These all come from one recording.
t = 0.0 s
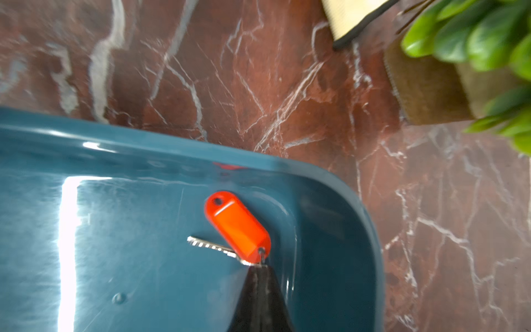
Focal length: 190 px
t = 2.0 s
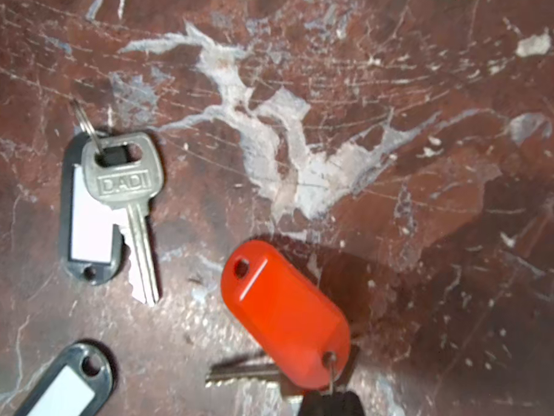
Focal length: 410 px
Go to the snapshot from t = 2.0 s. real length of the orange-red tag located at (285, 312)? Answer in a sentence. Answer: The real-world length of the orange-red tag located at (285, 312) comes to approximately 4.4 centimeters.
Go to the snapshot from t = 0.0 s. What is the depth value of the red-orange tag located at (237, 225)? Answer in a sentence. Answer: Relative to the camera, the red-orange tag located at (237, 225) sits at a depth of 11.8 centimeters.
